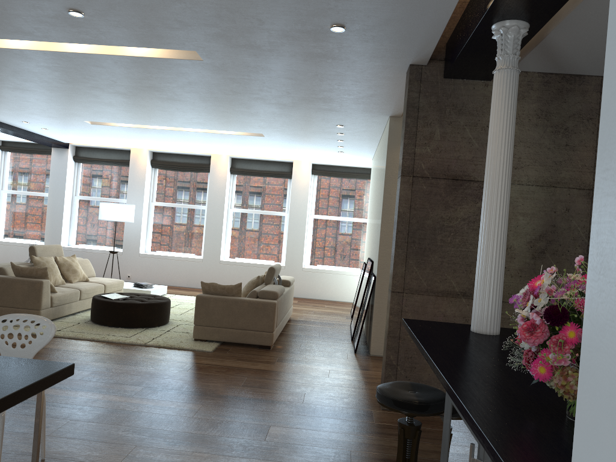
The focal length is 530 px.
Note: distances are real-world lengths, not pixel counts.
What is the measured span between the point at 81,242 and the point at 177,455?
10.1m

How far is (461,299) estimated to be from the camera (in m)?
4.57

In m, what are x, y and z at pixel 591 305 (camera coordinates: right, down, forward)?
(0.52, 0.14, 0.99)

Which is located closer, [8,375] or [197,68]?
[8,375]

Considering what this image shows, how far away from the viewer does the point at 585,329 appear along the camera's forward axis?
3.29 ft

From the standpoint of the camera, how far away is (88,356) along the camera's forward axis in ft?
18.2

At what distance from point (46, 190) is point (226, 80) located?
28.5ft

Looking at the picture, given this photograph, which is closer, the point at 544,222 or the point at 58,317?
the point at 544,222

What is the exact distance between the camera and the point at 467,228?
15.0 ft

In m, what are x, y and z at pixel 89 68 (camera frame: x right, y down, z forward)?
(-2.29, -1.70, 5.61)

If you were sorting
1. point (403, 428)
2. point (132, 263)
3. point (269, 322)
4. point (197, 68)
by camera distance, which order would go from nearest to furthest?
point (403, 428), point (197, 68), point (269, 322), point (132, 263)

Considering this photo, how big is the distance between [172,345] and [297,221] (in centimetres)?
589

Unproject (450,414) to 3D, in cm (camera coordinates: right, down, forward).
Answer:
(60, 77, 224)

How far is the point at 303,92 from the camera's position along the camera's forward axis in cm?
587

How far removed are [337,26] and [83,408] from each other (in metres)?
3.43

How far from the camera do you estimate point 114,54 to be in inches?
199

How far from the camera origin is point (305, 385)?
515 cm

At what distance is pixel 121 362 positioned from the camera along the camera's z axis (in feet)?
17.8

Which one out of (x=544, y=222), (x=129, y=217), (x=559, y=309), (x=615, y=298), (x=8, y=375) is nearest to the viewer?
(x=615, y=298)

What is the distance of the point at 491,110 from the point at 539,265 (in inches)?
68.3

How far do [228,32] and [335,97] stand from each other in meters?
1.99

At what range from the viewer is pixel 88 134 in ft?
33.9

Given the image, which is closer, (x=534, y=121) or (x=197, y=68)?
(x=534, y=121)
